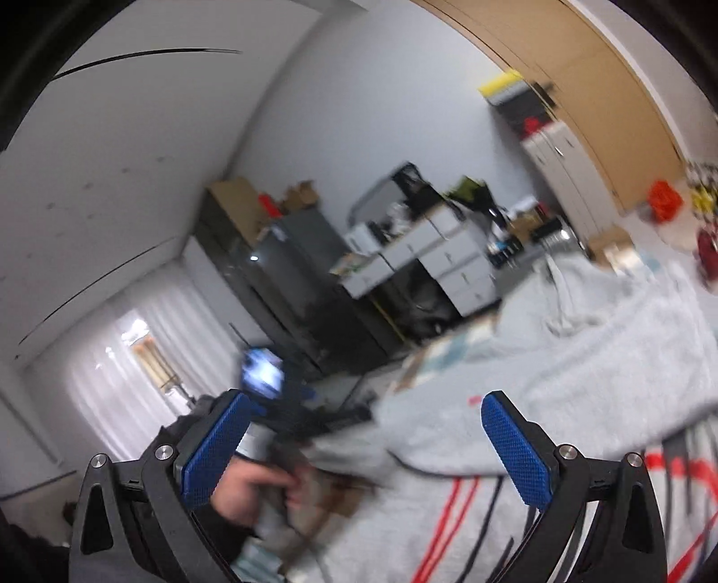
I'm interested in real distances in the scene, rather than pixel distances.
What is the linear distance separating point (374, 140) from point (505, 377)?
6.004 ft

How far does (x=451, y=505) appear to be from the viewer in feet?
0.843

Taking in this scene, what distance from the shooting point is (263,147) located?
204.9 cm

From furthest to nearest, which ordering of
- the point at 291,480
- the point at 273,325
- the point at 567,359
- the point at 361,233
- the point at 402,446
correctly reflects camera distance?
1. the point at 273,325
2. the point at 361,233
3. the point at 402,446
4. the point at 567,359
5. the point at 291,480

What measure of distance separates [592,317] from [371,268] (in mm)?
1434

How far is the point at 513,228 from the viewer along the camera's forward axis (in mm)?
1131

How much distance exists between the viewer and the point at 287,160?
2.035 m

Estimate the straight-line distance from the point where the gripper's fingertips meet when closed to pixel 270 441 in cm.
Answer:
15.5

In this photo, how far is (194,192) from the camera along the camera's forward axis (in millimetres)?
2117

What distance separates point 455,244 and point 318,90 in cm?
158.0

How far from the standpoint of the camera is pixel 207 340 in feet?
9.479

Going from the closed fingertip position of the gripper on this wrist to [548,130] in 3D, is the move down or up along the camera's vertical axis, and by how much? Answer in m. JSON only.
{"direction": "up", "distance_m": 0.849}

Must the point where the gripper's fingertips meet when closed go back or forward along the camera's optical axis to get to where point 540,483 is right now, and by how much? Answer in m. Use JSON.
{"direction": "back", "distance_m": 0.072}

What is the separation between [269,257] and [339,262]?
575 mm

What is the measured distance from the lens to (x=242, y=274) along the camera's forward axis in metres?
2.473

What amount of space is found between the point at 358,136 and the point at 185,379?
9.949 ft

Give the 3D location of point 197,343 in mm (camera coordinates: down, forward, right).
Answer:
(386, 2804, -2034)

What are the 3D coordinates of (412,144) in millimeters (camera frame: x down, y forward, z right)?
(-1105, 1581, 288)

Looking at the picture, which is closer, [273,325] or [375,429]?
[375,429]

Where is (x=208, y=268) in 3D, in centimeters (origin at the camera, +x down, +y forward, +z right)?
(-46.8, 269.9, -179.8)

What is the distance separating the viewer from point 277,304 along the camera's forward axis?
247.3 centimetres

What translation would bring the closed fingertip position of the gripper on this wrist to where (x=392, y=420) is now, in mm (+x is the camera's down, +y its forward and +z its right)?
(163, 346, 42)

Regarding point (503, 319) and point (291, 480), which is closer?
point (291, 480)

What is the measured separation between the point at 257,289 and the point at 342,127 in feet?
5.338

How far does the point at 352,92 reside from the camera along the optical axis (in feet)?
4.962

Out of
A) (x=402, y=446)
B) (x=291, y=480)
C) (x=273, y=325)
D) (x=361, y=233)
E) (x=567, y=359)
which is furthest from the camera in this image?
(x=273, y=325)

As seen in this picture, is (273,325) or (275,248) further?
(273,325)
